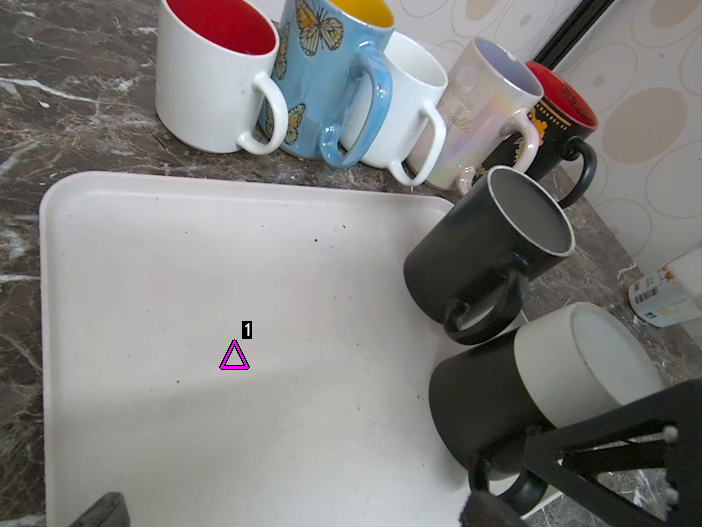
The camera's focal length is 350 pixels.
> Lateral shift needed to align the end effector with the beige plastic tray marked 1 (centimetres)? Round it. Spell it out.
Left: four centimetres
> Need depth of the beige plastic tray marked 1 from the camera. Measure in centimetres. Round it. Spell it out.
Twenty-two centimetres
